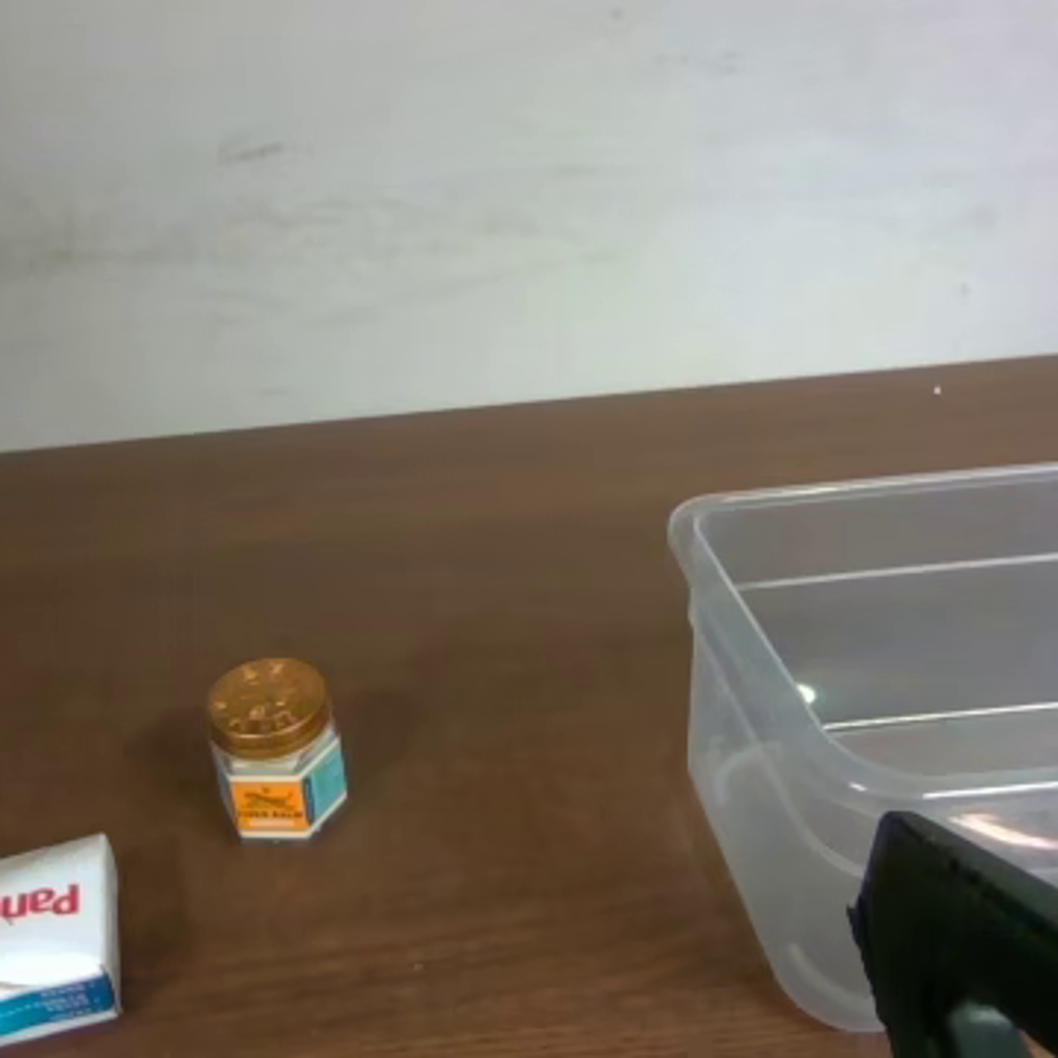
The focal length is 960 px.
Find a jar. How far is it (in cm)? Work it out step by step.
Location: (271, 706)
Opposite edges: (262, 659), (290, 839)
Size in pixels = sqrt((290 - 262)^2 + (839 - 659)^2) = 182 px
True size ≈ 5.9 cm
Distance from the camera = focal length * true size / size in pixels = 960 * 5.9 / 182 = 31.1 cm
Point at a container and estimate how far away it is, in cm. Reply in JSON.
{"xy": [1024, 650], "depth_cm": 32.7}
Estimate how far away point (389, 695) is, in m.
0.380
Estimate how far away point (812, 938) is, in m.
0.243
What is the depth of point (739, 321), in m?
0.613
